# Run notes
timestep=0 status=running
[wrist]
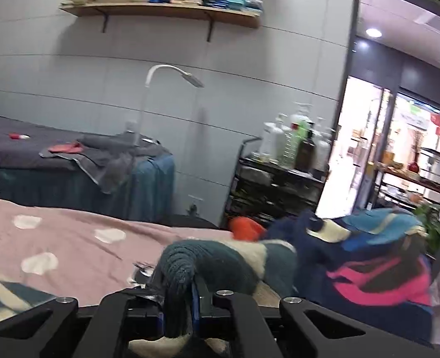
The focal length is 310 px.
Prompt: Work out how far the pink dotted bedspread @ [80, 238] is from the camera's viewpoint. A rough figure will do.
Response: 0.6 m.

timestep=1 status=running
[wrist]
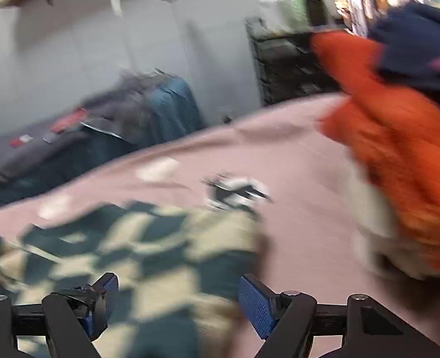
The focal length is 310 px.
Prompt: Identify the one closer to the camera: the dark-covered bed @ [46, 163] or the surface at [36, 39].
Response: The dark-covered bed @ [46, 163].

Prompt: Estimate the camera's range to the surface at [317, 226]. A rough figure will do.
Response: 0.3 m.

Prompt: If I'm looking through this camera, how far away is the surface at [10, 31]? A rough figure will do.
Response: 1.4 m.

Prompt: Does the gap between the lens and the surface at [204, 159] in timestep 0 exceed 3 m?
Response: No.

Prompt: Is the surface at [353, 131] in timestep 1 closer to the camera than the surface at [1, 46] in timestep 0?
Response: Yes.

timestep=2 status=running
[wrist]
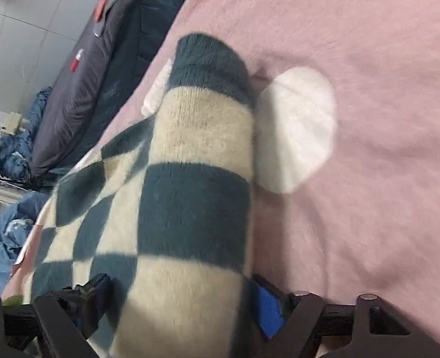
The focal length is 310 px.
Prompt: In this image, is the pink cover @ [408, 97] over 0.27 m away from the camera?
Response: No.

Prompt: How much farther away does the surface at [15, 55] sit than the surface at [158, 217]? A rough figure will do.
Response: 1.4 m.

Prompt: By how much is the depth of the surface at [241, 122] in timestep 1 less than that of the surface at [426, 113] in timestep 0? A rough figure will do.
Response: 2.8 m.

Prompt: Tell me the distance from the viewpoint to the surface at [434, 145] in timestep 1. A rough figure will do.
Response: 0.1 m.

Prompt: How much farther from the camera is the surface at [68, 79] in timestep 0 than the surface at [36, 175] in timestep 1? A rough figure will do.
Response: 0.7 m.

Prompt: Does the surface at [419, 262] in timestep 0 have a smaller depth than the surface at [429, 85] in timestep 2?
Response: No.

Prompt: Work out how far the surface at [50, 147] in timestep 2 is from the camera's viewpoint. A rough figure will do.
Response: 1.3 m.

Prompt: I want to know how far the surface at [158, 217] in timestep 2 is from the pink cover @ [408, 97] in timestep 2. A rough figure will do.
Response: 0.1 m.

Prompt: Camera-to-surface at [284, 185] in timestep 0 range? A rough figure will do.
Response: 1.1 m.

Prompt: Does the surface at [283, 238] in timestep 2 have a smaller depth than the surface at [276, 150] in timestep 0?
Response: Yes.

